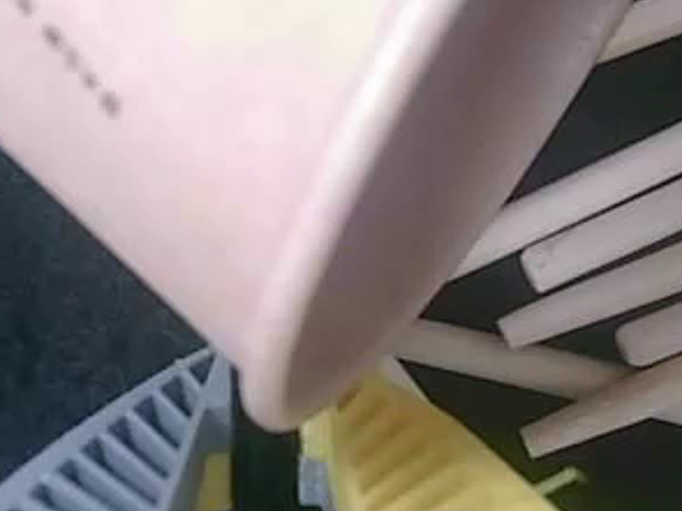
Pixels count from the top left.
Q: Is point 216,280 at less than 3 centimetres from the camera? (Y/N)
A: N
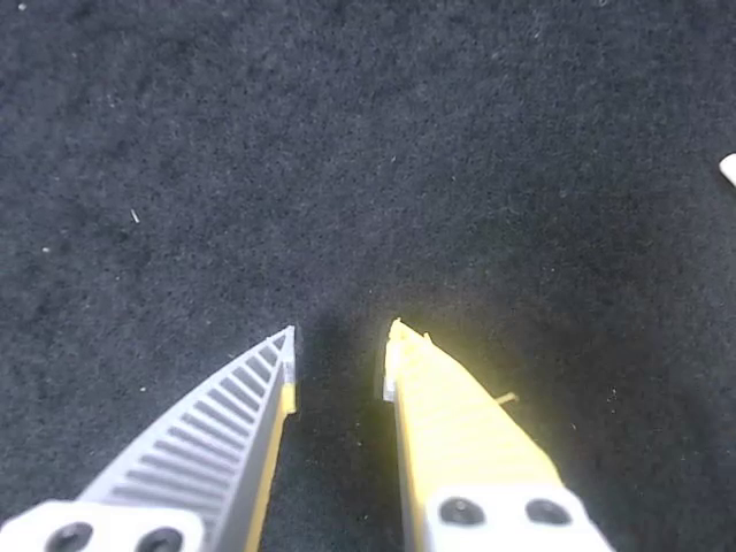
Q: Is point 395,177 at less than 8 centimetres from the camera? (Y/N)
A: N
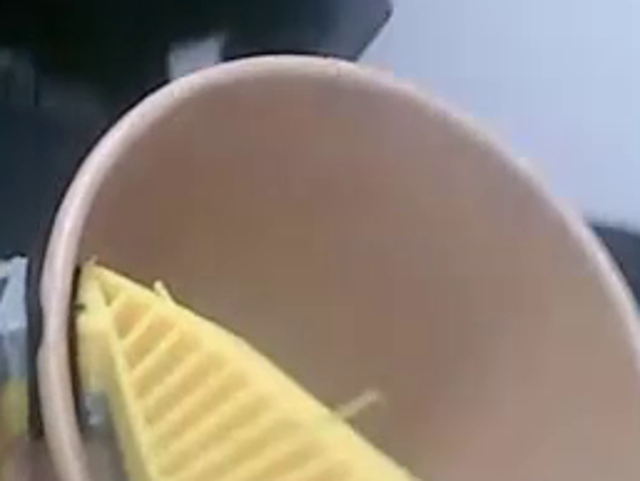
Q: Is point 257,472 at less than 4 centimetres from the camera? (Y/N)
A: N
